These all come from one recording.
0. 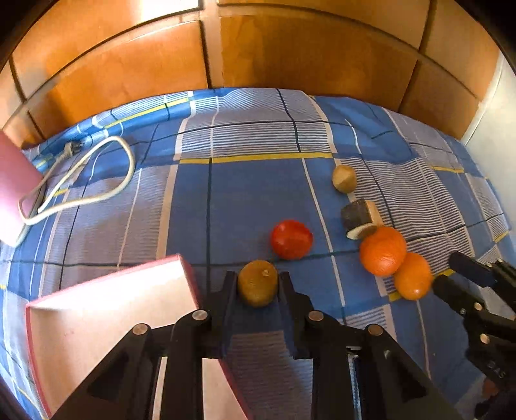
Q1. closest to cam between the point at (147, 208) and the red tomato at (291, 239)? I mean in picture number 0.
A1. red tomato at (291, 239)

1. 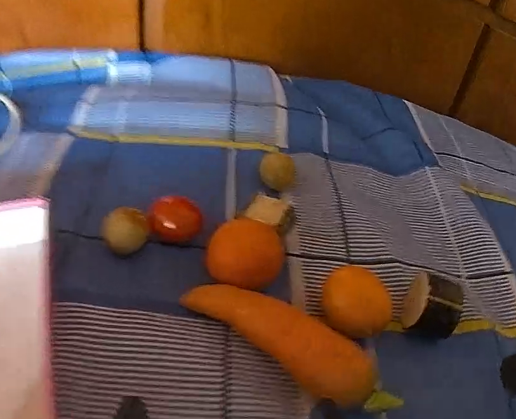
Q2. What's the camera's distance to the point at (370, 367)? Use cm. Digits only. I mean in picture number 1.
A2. 16.0

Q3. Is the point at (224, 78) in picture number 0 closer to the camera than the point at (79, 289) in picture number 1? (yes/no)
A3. No

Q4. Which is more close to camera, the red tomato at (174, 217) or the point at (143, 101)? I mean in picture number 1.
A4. red tomato at (174, 217)

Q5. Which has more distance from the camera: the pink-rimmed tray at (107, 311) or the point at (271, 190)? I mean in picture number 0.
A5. point at (271, 190)

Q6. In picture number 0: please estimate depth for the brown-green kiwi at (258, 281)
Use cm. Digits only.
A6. 10.9

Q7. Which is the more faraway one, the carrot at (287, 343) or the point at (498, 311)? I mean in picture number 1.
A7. point at (498, 311)

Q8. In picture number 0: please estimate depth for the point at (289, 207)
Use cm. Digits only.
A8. 16.9

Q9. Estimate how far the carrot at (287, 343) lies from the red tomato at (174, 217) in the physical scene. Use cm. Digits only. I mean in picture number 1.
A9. 9.7

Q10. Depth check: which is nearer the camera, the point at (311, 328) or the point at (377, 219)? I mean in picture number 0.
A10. point at (311, 328)

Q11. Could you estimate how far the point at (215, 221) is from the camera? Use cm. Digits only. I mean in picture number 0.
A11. 15.9

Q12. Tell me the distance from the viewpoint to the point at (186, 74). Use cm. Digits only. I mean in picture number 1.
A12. 37.9

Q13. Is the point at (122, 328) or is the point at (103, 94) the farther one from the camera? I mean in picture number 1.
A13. point at (103, 94)

